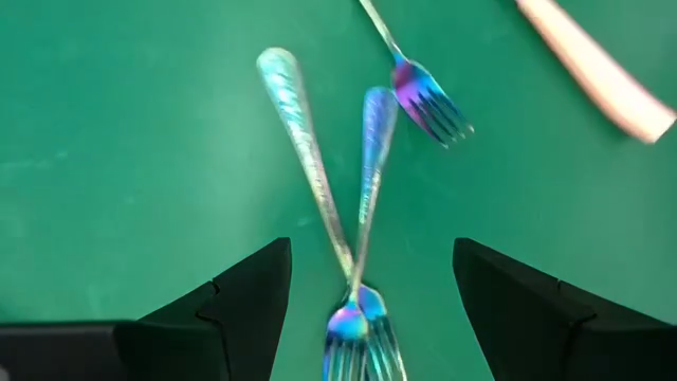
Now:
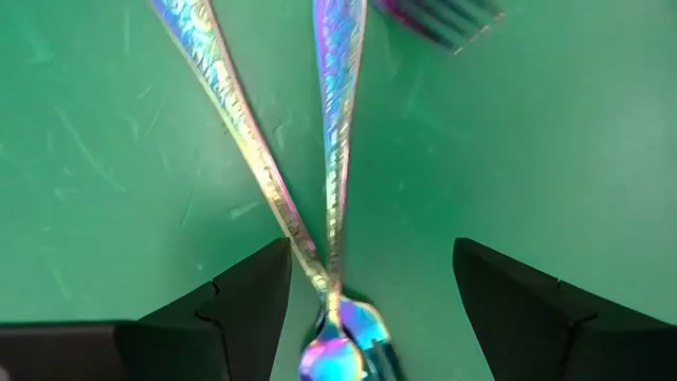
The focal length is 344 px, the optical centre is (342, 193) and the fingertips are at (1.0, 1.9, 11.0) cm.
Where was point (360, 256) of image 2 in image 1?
[376, 258]
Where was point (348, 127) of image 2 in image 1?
[378, 177]
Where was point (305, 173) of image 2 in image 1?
[345, 201]
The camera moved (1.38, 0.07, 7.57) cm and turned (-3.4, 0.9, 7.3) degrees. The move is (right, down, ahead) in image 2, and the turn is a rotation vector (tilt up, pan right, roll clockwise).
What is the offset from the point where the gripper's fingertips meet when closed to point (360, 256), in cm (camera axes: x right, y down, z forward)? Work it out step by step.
Same point in image 1: (376, 258)
Lens distortion: small
With the camera's turn undone = (376, 258) rotated by (3.4, -0.9, -7.3) degrees = (377, 233)
Parallax in y = 233 - 256 = -23 px
Pixels from centre = 233 - 193 = 40 px
Depth = (focal length × move down - pixels from centre × move ahead) / parallax = (344 × 0.07 - 40 × 7.57) / (-23) = (24.08 - 302.8) / (-23) = -278.72 / (-23) = 12.1 cm
Right of the camera = (x - centre x) × depth / focal length = (360 - 342) × 12.1 / 344 = 0.6 cm
Down from the camera = (y - centre y) × depth / focal length = (256 - 193) × 12.1 / 344 = 2.2 cm
Offset = (right, down, depth) - fingertips = (0.6, 2.2, 12.1) - (1.0, 1.9, 11.0) = (-0.4, 0.3, 1.1) cm
Would closing now pinch that exact spot? maybe
